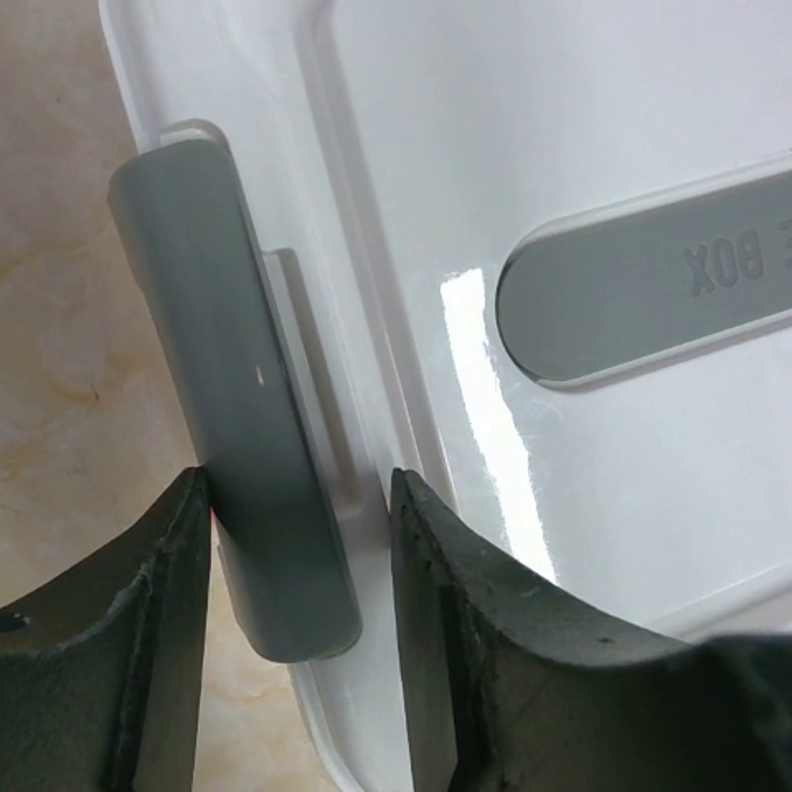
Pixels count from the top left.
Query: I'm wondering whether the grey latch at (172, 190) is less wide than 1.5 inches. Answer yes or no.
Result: yes
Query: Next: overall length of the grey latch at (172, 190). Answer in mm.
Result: Around 99 millimeters, longest side.
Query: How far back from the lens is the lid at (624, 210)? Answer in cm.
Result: 15.3 centimeters from the camera.
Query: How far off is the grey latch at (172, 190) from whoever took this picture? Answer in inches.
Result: It's 4.9 inches away.
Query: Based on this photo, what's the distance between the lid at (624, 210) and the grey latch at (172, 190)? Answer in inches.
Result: Roughly 3.8 inches.
